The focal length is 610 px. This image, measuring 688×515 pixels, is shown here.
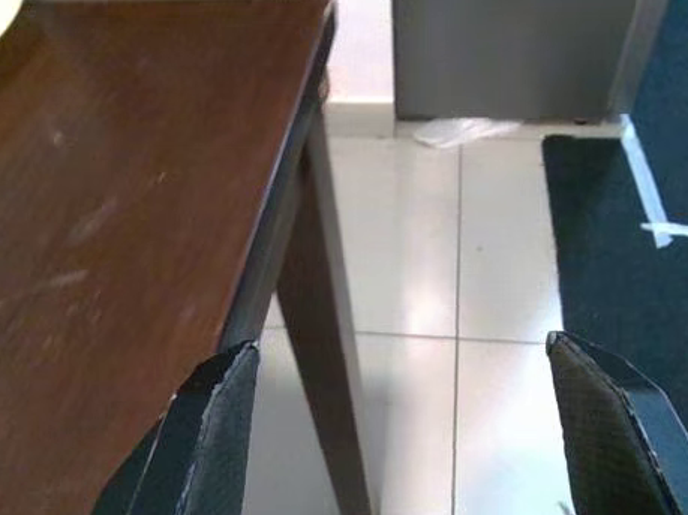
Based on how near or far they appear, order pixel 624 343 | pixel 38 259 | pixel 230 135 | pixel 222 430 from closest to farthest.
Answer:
pixel 222 430
pixel 38 259
pixel 230 135
pixel 624 343

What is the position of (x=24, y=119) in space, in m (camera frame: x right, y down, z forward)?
(-0.138, -0.060, 0.268)

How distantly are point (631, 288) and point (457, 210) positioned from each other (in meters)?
0.33

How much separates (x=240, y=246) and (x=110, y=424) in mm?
69

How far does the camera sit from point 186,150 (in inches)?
9.56

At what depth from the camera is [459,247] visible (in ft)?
3.53

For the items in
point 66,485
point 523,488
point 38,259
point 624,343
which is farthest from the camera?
point 624,343

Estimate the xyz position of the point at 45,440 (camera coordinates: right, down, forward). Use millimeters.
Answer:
(-80, 50, 164)

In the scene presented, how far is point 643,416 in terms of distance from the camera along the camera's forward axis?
77 mm

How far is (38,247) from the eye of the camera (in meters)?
0.21

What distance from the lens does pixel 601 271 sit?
1012mm

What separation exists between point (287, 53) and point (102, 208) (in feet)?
0.38

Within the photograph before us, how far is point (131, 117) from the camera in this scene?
0.859 feet

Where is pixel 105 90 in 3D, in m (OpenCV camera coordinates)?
(-0.106, -0.074, 0.277)

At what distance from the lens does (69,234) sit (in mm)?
217

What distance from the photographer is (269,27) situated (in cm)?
30.1

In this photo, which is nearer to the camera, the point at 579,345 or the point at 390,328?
the point at 579,345

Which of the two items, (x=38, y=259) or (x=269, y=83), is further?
(x=269, y=83)

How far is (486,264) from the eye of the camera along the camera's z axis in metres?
1.04

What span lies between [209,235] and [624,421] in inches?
6.20

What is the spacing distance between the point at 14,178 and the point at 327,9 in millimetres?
166

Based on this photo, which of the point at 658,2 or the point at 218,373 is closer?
the point at 218,373

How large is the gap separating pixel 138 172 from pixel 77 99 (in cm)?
6.7
